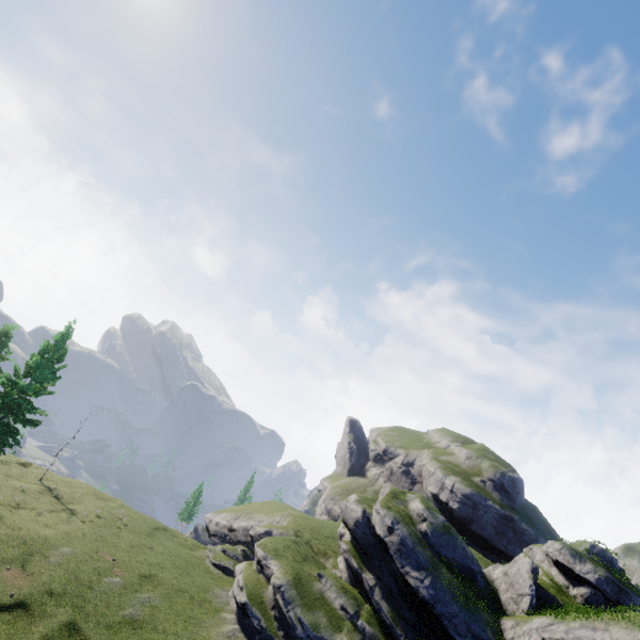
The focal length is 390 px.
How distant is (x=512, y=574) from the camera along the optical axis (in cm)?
3185

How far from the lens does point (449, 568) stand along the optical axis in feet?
101

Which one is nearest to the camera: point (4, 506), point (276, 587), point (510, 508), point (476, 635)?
point (476, 635)

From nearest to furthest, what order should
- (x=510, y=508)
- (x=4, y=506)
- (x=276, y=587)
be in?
(x=276, y=587)
(x=4, y=506)
(x=510, y=508)

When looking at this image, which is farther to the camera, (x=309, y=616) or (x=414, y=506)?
(x=414, y=506)

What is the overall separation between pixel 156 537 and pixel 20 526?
1445cm

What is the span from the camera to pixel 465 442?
6944 centimetres

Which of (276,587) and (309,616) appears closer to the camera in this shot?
(309,616)

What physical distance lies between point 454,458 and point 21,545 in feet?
185

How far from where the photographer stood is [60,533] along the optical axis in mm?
33813

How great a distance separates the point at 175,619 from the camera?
29205mm

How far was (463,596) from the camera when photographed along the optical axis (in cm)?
2879

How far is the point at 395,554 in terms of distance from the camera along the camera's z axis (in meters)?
31.5

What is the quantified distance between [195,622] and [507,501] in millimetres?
44758

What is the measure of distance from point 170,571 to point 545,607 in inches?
1277

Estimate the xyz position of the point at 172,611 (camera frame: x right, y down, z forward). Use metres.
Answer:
(-11.46, 23.14, 30.08)

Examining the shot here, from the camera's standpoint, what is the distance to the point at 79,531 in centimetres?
3568

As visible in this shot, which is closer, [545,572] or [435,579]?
[435,579]

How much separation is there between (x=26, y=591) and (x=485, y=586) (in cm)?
3411

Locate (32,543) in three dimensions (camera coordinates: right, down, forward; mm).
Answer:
(-21897, 17402, 30170)

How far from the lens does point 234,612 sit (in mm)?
32567

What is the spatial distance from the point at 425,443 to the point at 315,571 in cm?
4212

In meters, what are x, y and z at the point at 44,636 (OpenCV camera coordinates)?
(-16.55, 19.38, 23.40)
